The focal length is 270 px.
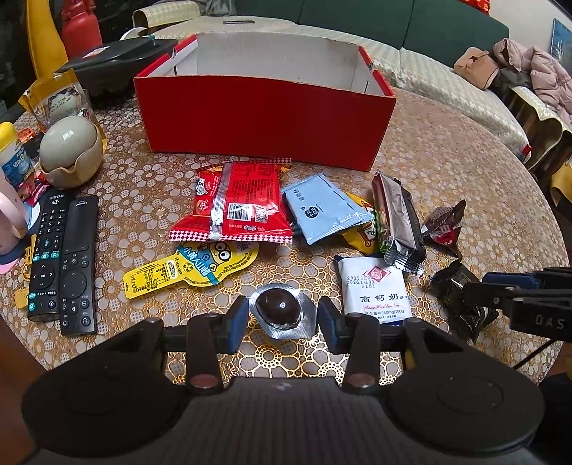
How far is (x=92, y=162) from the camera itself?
247mm

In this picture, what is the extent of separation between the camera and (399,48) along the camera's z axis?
1.132 m

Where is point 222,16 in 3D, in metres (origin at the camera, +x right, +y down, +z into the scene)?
(-0.366, -1.347, 1.185)

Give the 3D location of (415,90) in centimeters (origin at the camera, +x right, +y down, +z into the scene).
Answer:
(51.4, -57.2, 83.1)

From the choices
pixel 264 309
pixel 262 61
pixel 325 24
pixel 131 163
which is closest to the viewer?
pixel 264 309

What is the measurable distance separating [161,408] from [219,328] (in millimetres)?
58

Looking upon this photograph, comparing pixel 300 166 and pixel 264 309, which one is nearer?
pixel 264 309

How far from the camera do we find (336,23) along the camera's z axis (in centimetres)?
114.9

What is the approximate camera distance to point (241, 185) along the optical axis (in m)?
0.230

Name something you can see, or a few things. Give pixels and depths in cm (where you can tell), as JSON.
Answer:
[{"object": "light blue sachet", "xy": [322, 207], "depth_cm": 23.0}, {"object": "vitamin bottle", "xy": [13, 157]}, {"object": "egg-shaped holder", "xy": [68, 143], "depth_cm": 21.3}, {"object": "white milk-tablet packet", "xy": [375, 286], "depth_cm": 20.4}, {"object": "black appliance", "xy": [118, 61], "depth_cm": 30.0}, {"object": "red packet", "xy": [236, 200], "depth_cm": 21.7}]

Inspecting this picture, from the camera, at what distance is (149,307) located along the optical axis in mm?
194

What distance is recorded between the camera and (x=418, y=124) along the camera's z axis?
41.3 centimetres

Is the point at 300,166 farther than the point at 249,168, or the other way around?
the point at 300,166

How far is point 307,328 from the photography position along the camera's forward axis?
0.149 m

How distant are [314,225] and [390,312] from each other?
3.72 inches

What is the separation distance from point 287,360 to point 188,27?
153.8 cm

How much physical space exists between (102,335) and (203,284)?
0.332ft

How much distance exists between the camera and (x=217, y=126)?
0.874 ft
